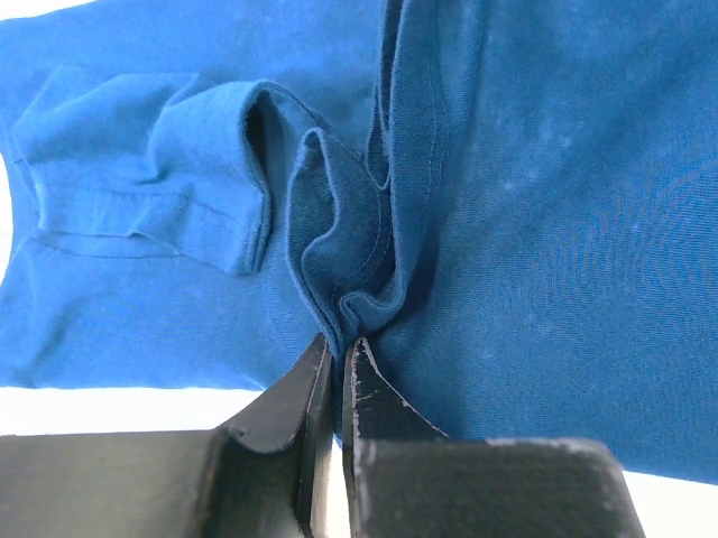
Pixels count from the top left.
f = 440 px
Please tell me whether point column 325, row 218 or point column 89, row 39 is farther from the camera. Point column 89, row 39, it's more distant.
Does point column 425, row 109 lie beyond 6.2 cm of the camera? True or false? True
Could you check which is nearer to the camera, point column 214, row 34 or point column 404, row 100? point column 404, row 100
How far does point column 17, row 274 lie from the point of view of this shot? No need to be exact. It's 24 cm away.
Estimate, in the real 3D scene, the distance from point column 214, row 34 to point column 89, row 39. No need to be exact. Roughly 9 cm.
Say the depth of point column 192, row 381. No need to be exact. The depth is 20 cm.
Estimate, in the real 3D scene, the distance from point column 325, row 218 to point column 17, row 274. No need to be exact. 20 cm
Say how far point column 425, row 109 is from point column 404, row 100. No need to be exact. About 1 cm apart.
